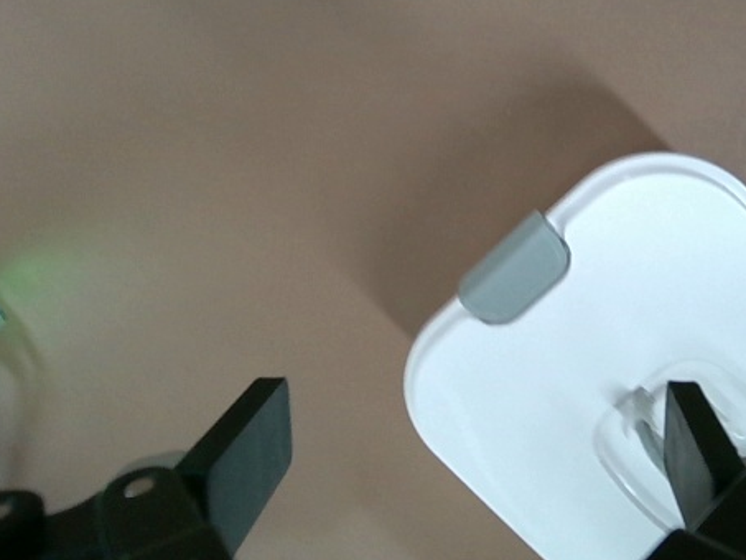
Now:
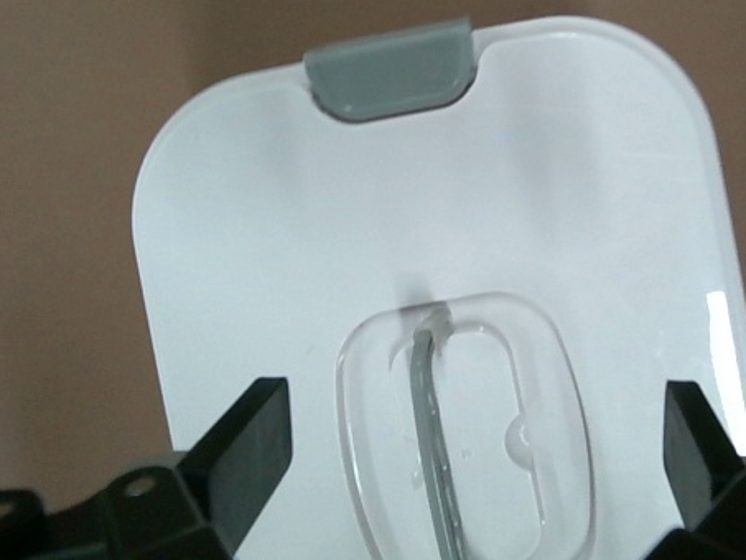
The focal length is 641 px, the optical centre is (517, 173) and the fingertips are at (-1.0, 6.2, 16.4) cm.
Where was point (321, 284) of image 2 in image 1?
[558, 418]
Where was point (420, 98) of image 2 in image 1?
[545, 283]
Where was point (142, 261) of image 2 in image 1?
[449, 464]
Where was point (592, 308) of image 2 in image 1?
[732, 340]
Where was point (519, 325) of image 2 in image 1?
[693, 372]
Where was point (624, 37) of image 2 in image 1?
[655, 162]
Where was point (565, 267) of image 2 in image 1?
[700, 326]
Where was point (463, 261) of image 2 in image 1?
[634, 358]
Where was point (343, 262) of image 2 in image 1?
[562, 399]
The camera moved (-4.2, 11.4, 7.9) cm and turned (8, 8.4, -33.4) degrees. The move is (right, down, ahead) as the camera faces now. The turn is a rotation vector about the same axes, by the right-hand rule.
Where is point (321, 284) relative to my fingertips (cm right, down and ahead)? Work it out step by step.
In image 1: (558, 418)
Lens distortion: small
Corrected for the turn = (558, 418) rotated by (-8, -8.4, 33.4) degrees = (288, 480)
Shift in y = 480 - 284 = 196 px
Pixels from centre = 480 - 173 = 307 px
Depth = (focal length * move down - pixels from centre * move ahead) / shift = (641 * 11.4 - 307 * 7.9) / 196 = (7307.4 - 2425.3) / 196 = 4882.1 / 196 = 24.9 cm
Right of the camera = (x - centre x) * depth / focal length = (321 - 517) * 24.9 / 641 = -7.6 cm
Down from the camera = (y - centre y) * depth / focal length = (284 - 173) * 24.9 / 641 = 4.3 cm
Offset = (right, down, depth) - fingertips = (-7.6, 4.3, 24.9) - (-1.0, 6.2, 16.4) = (-6.6, -1.9, 8.5) cm
Would the fingertips close on that exact spot? no
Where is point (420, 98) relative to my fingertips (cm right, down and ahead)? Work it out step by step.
In image 1: (545, 283)
Lens distortion: small
Corrected for the turn = (545, 283) rotated by (-8, -8.4, 33.4) degrees = (361, 345)
Shift in y = 345 - 98 = 247 px
Pixels from centre = 345 - 173 = 172 px
Depth = (focal length * move down - pixels from centre * move ahead) / shift = (641 * 11.4 - 172 * 7.9) / 247 = (7307.4 - 1358.8) / 247 = 5948.6 / 247 = 24.1 cm
Right of the camera = (x - centre x) * depth / focal length = (420 - 517) * 24.1 / 641 = -3.6 cm
Down from the camera = (y - centre y) * depth / focal length = (98 - 173) * 24.1 / 641 = -2.8 cm
Offset = (right, down, depth) - fingertips = (-3.6, -2.8, 24.1) - (-1.0, 6.2, 16.4) = (-2.6, -9.0, 7.7) cm
Would the fingertips close on that exact spot? no
